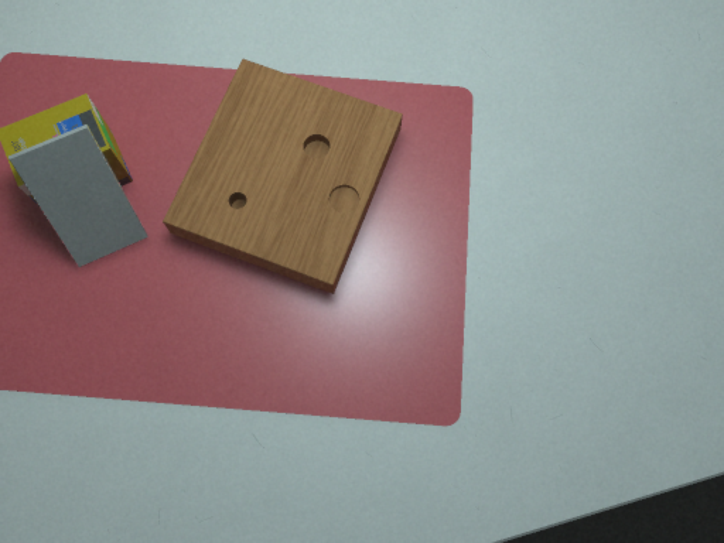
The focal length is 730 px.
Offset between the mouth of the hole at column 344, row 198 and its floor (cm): 0.5 cm
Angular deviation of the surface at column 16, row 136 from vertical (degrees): 90°
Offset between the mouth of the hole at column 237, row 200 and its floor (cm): 1.4 cm
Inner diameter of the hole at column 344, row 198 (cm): 2.3 cm
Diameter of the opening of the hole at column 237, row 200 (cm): 1.4 cm
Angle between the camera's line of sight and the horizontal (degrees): 73°
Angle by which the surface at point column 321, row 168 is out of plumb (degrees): 90°
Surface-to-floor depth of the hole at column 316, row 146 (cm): 1.2 cm
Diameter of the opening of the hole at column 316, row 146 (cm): 2.1 cm
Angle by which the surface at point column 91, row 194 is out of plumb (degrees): 38°
